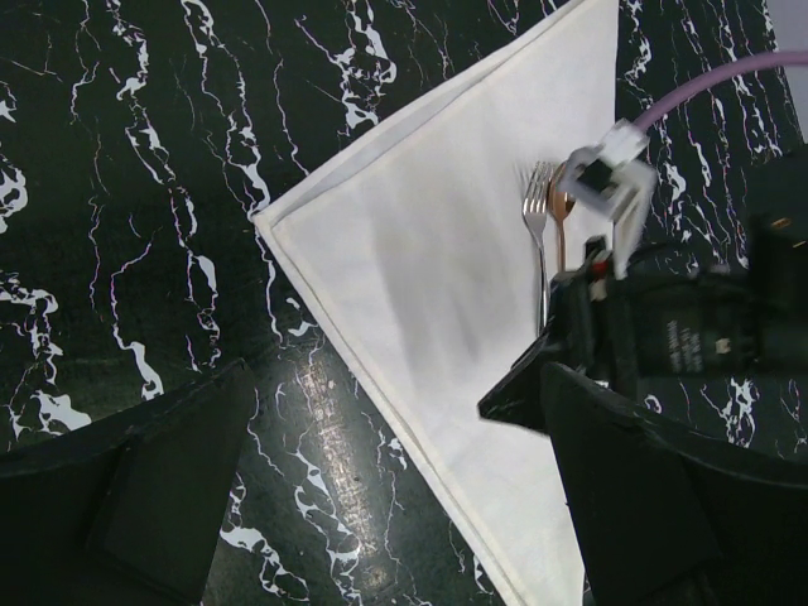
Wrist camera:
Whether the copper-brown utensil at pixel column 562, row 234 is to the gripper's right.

Yes.

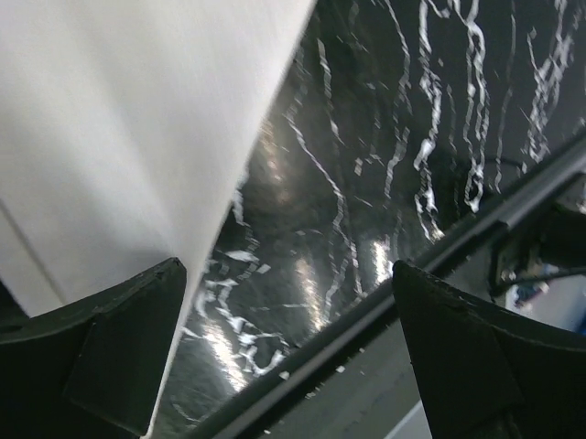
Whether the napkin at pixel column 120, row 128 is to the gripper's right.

No.

